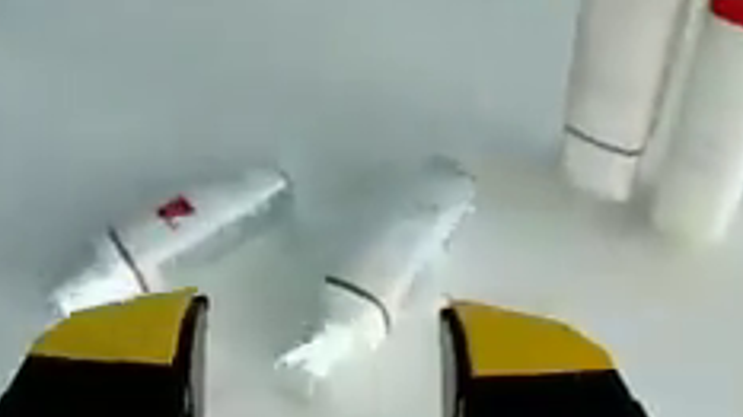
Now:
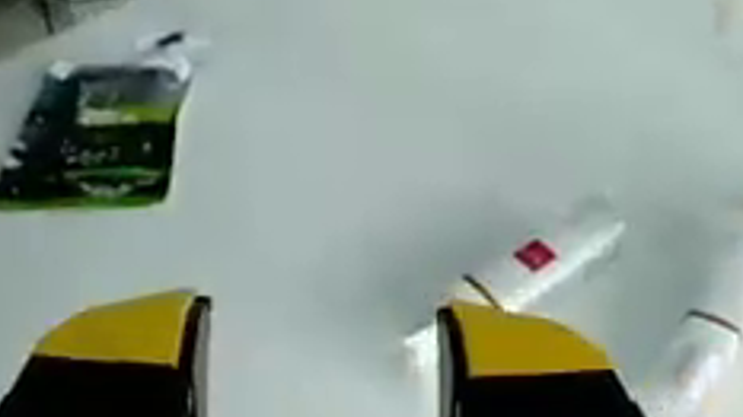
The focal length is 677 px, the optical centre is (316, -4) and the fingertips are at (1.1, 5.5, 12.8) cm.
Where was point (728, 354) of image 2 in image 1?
[367, 327]
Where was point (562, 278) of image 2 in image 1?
[205, 237]
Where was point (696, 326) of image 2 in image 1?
[333, 294]
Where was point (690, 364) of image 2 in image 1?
[318, 337]
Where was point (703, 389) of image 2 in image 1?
[330, 366]
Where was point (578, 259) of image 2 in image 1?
[224, 218]
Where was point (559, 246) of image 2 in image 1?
[202, 204]
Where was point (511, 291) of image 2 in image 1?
[147, 248]
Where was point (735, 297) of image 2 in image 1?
[385, 264]
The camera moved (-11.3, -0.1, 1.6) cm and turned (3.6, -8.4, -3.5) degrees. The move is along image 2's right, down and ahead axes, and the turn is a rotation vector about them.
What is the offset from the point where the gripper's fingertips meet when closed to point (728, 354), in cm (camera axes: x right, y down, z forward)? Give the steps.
In image 1: (367, 327)
Lens distortion: too large to triangulate
Depth by eye ≈ 19.4 cm
Right of the camera ≈ 15.6 cm
Down from the camera ≈ 13.6 cm
From the fingertips = (right, down, depth) - fingertips = (15.6, 13.6, 19.4) - (1.1, 5.5, 12.8) = (14.5, 8.1, 6.6) cm
Between the fingers? no
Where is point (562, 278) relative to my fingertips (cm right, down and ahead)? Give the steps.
In image 1: (205, 237)
Lens distortion: too large to triangulate
Depth by eye ≈ 24.6 cm
Right of the camera ≈ 10.1 cm
Down from the camera ≈ 11.5 cm
From the fingertips = (right, down, depth) - fingertips = (10.1, 11.5, 24.6) - (1.1, 5.5, 12.8) = (9.0, 6.0, 11.8) cm
Between the fingers? no
